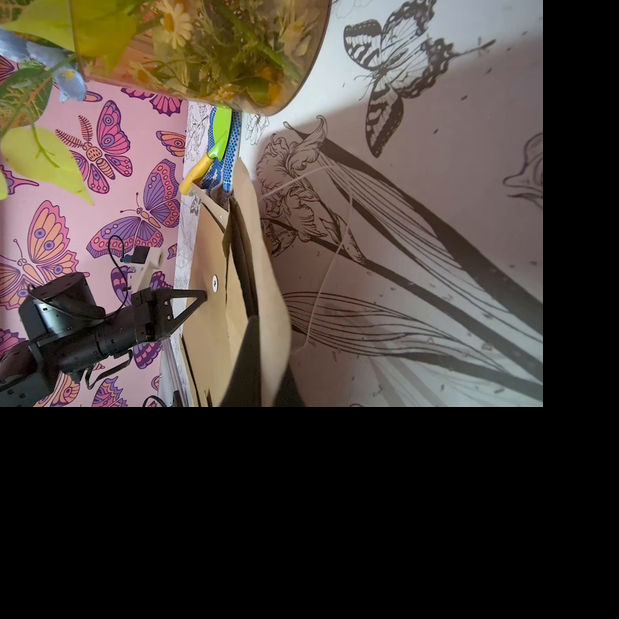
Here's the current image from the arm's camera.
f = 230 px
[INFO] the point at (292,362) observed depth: 206 mm.
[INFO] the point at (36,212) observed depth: 499 mm.
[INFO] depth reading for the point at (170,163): 641 mm.
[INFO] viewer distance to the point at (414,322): 129 mm.
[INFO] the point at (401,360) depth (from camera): 133 mm.
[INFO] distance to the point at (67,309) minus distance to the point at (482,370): 182 mm.
